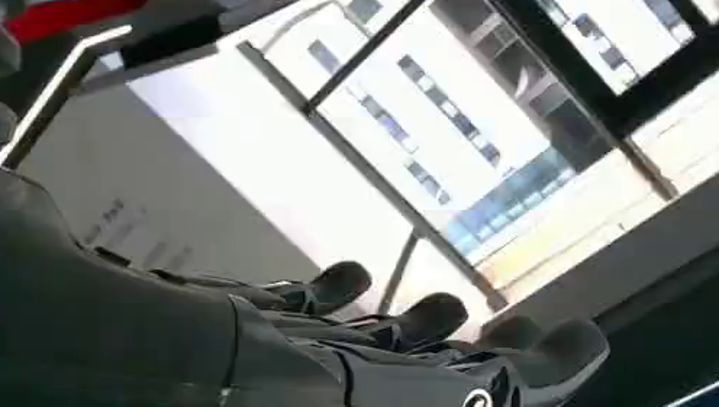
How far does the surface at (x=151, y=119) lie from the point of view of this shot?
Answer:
2.62 meters.
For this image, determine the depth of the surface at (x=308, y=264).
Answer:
The camera is 2.61 meters from the surface at (x=308, y=264).
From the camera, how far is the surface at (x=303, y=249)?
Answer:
Roughly 2.61 meters from the viewpoint.
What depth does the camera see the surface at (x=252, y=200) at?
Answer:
The surface at (x=252, y=200) sits about 2.61 meters away.
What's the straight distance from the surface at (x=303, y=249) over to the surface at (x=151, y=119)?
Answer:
It comes to 0.81 meters.
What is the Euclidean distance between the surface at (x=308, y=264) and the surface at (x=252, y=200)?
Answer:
roughly 0.34 meters
